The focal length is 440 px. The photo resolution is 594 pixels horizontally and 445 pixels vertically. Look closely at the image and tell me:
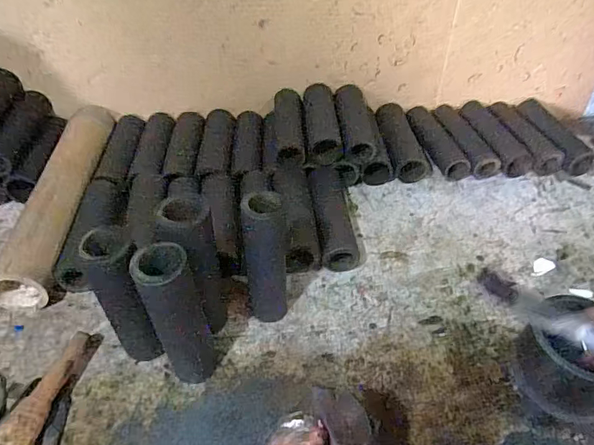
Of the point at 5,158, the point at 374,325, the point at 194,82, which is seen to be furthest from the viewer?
the point at 194,82

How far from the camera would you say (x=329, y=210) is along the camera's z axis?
64.7 centimetres

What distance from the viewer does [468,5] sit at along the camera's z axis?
720 mm

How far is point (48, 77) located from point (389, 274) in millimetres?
659

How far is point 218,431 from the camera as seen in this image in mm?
463

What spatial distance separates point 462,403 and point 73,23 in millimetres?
783

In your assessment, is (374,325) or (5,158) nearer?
(374,325)

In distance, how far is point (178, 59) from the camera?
0.776 m

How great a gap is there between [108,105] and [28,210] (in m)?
0.293

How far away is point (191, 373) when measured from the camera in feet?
1.672

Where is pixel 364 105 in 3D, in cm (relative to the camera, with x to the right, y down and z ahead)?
(12.6, -21.8, 81.1)

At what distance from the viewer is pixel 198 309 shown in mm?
551

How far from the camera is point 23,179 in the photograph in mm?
733

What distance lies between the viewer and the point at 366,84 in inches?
31.64

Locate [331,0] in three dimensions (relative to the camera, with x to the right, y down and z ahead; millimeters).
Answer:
(57, -362, 714)

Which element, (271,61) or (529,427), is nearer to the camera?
(529,427)

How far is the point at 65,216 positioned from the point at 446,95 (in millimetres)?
676

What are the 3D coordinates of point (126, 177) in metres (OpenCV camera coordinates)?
(-0.266, -0.071, 0.702)

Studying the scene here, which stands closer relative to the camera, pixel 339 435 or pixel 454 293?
pixel 339 435

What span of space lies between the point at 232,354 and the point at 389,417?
0.193m

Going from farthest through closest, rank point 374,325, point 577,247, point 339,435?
point 577,247, point 374,325, point 339,435

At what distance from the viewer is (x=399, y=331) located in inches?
21.67

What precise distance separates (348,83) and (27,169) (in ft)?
1.840
